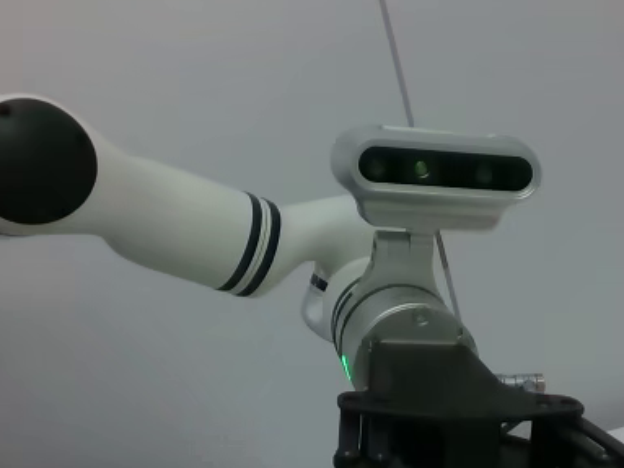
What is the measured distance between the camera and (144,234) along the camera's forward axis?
0.521 meters

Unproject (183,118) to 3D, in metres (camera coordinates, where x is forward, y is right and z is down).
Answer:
(0.831, -0.105, -0.094)

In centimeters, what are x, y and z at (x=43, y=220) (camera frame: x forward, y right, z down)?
(49.0, -12.8, -0.6)

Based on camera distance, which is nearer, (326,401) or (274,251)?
(274,251)

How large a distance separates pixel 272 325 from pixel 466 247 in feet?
0.594

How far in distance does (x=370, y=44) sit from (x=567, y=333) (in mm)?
305

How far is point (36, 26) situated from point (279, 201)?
0.233 metres

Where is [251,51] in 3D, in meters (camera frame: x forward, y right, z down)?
(0.826, -0.048, -0.149)

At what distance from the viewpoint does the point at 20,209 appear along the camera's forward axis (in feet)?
1.585

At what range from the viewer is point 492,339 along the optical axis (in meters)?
0.861

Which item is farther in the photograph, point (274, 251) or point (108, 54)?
point (108, 54)

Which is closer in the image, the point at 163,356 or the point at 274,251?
the point at 274,251

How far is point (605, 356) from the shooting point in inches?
34.10

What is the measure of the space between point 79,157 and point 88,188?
0.016 metres

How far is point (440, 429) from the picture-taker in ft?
1.295

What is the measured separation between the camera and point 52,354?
2.768ft

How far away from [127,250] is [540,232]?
438 mm

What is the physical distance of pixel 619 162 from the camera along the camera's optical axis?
0.849 metres

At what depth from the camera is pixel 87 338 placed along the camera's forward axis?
2.765 ft

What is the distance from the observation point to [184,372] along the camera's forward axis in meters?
0.848

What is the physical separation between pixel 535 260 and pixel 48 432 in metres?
0.442
